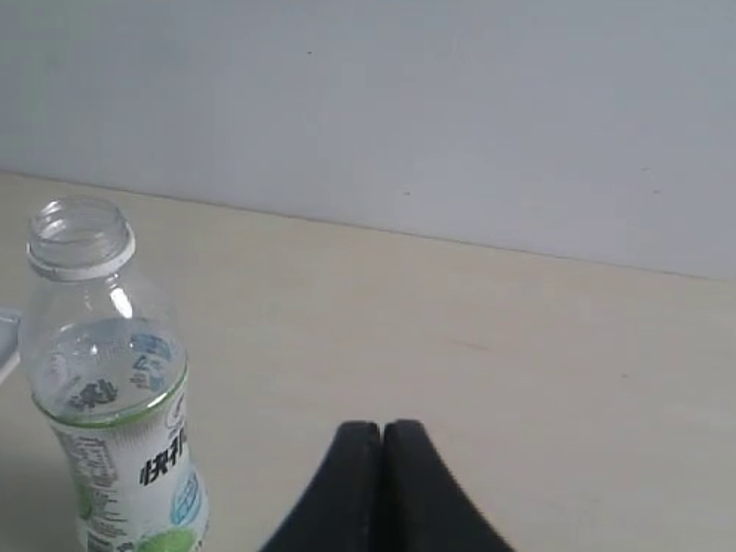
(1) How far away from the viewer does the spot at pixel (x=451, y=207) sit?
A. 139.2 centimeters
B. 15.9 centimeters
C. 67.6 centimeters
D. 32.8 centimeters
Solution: C.
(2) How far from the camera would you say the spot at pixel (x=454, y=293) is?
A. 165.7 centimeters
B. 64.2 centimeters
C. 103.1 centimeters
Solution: B.
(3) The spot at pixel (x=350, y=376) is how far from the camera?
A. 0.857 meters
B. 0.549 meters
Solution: B.
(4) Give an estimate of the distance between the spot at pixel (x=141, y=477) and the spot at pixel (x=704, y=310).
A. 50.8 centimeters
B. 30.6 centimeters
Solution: A.
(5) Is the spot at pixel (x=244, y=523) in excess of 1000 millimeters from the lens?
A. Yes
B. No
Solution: B.
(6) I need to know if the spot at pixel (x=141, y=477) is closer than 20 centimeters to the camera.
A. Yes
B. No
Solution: B.
